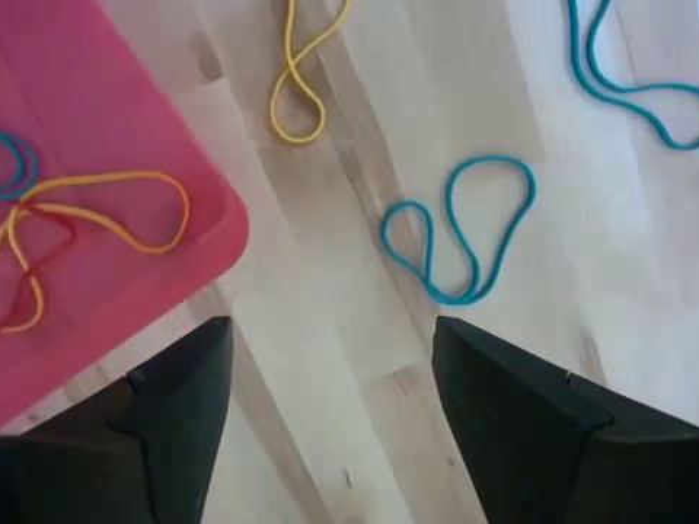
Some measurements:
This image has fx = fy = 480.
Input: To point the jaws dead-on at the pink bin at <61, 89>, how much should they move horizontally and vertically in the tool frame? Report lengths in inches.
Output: 4.7 inches to the left and 2.1 inches up.
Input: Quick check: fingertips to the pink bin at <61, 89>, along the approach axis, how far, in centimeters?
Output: ~13.3 centimeters.
